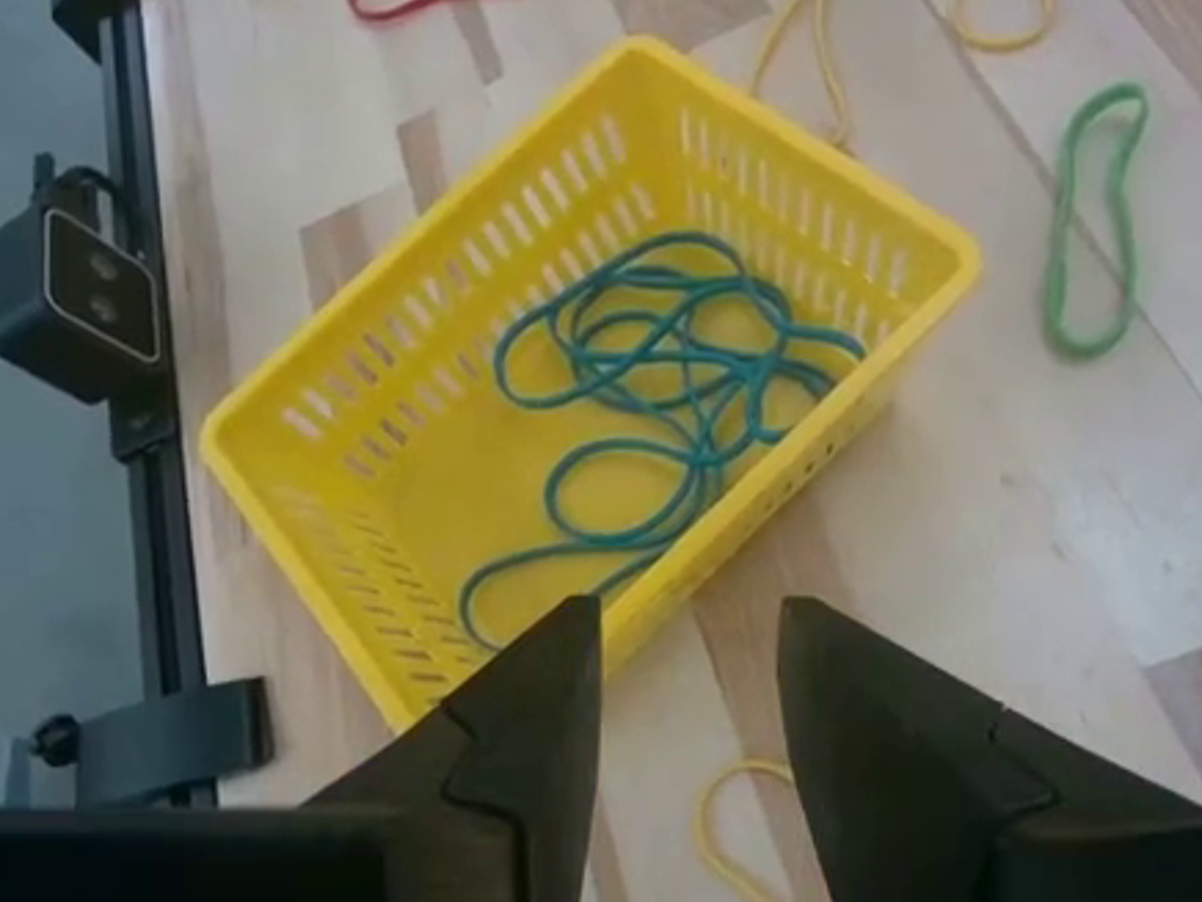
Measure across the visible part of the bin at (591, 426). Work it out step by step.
Real size ≈ 15.2 cm
Edges: (324, 626), (827, 148)
Size in the image = sqrt((827 - 324)^2 + (626 - 148)^2) = 694 px
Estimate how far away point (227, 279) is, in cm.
31.5
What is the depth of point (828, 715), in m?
0.09
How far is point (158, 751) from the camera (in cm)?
24.7
